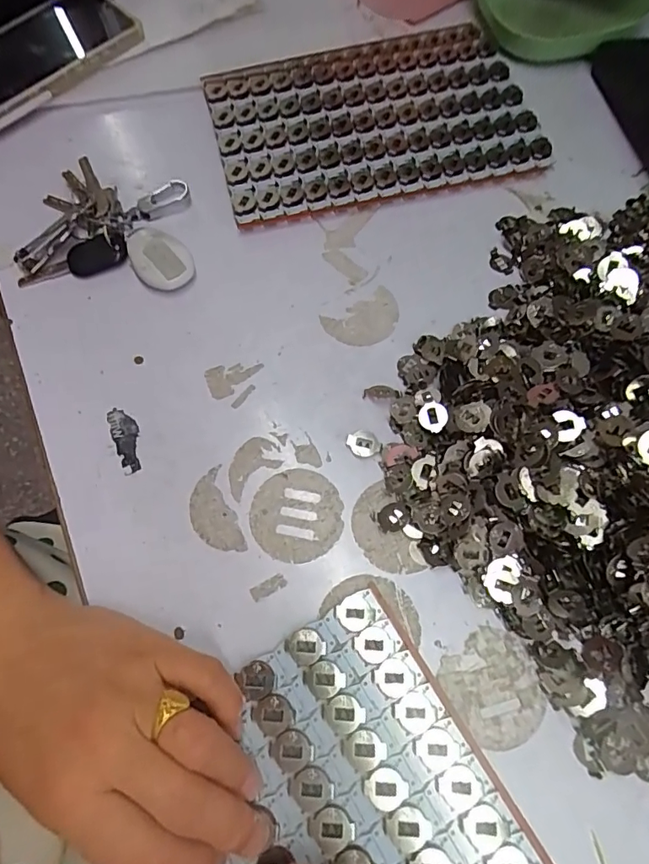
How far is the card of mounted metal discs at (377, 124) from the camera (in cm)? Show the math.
Edge pixels: (218, 152), (523, 93)
Real span ≈ 25.3 cm
Apparent span = √((523 − 218)² + (152 − 93)²) = 311 px
Focal length ≈ 490 px
Depth = focal length × real span ÷ apparent span = 490 × 25.3 ÷ 311 = 39.9 cm
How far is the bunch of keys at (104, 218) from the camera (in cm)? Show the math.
Edge pixels: (18, 284), (187, 185)
Real span ≈ 14.4 cm
Apparent span = √((187 − 18)² + (284 − 185)²) = 196 px
Depth = focal length × real span ÷ apparent span = 490 × 14.4 ÷ 196 = 36.0 cm
